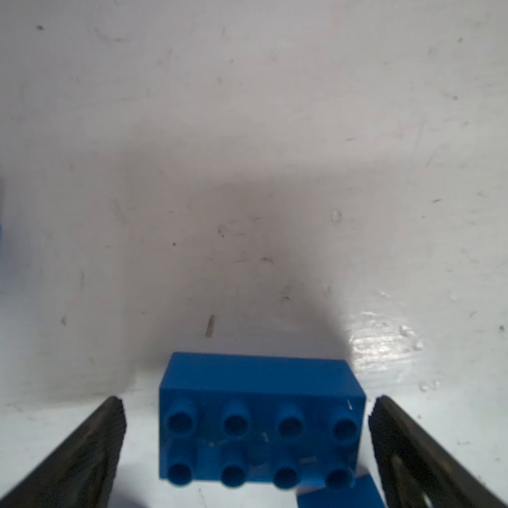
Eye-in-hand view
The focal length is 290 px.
### Actual length of the long blue lego brick, please.
2.4 inches

### How far from the camera would you say the long blue lego brick is?
3.4 inches

